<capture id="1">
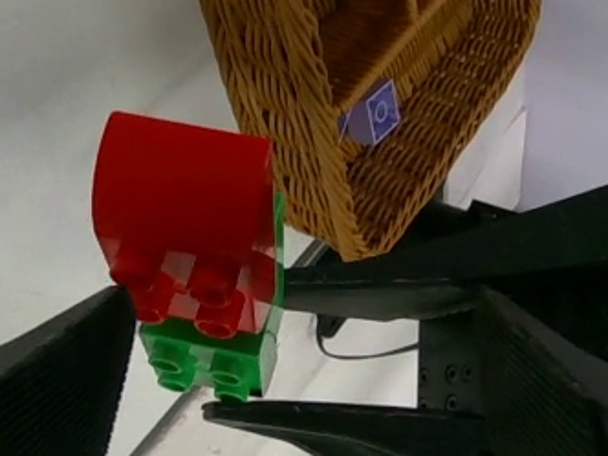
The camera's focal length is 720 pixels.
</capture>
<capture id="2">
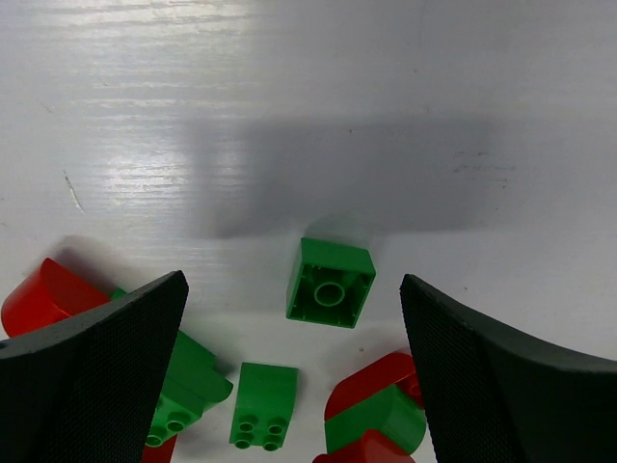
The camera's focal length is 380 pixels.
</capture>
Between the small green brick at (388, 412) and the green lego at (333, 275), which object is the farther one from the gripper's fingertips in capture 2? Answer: the small green brick
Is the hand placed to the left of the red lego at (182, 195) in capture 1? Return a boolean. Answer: false
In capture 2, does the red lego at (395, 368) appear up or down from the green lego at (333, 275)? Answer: down
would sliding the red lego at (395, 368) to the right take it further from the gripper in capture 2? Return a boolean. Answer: true
